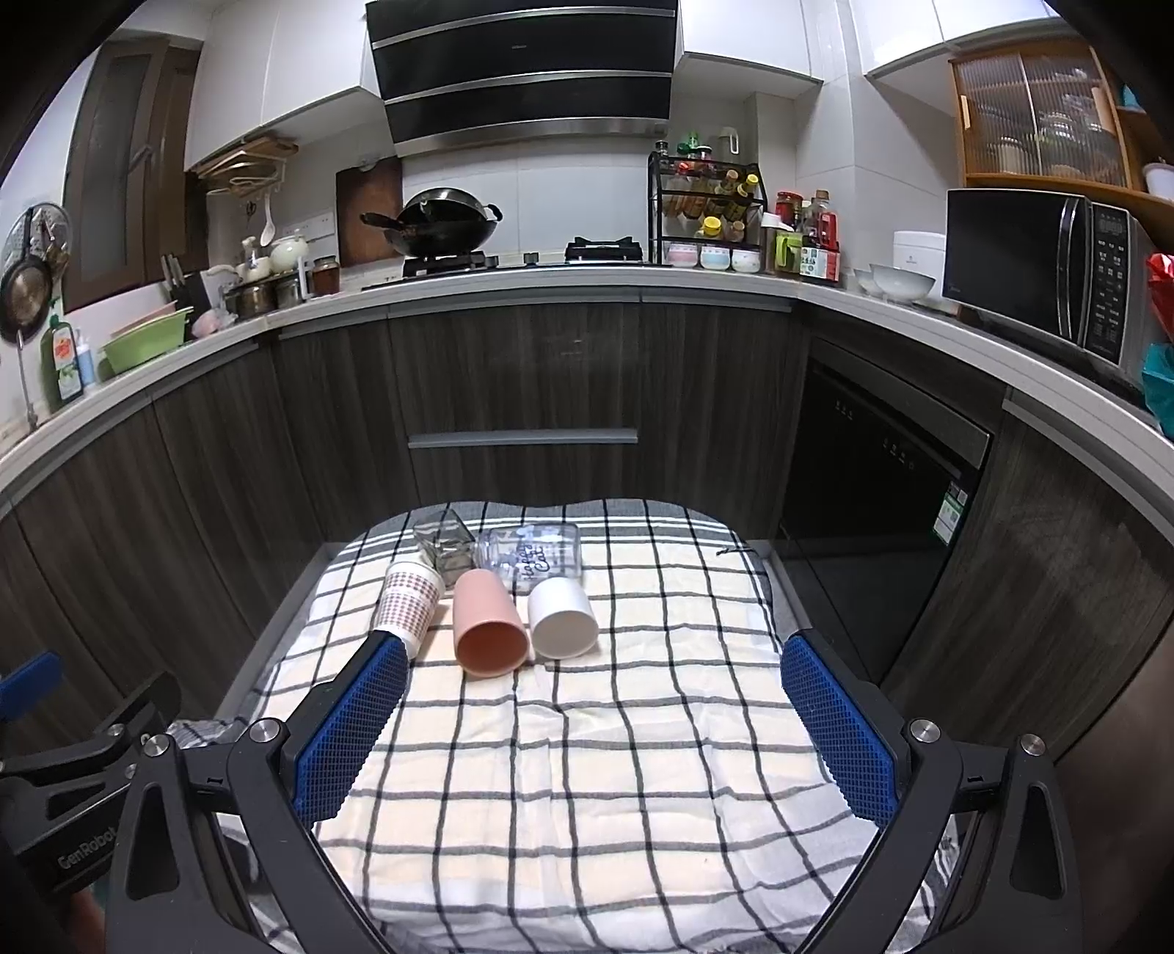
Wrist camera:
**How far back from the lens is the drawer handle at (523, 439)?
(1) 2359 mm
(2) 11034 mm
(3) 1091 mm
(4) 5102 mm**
3

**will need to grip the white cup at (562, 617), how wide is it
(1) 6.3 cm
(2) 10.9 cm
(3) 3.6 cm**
1

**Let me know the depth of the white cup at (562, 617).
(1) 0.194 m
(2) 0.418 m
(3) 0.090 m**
2

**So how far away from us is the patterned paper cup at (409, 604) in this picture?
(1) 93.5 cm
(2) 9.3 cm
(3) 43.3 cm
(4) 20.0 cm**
3

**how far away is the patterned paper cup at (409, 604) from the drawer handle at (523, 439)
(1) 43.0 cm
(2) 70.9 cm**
2

